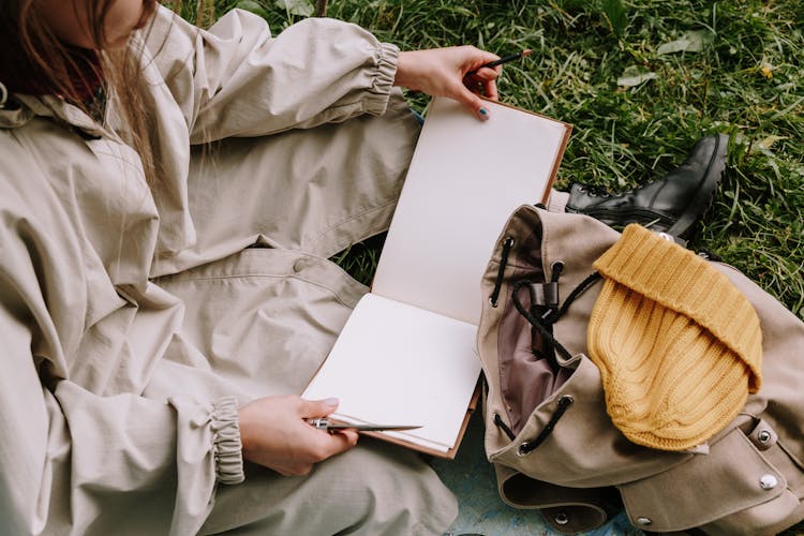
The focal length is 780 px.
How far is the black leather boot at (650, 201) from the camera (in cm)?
167.8
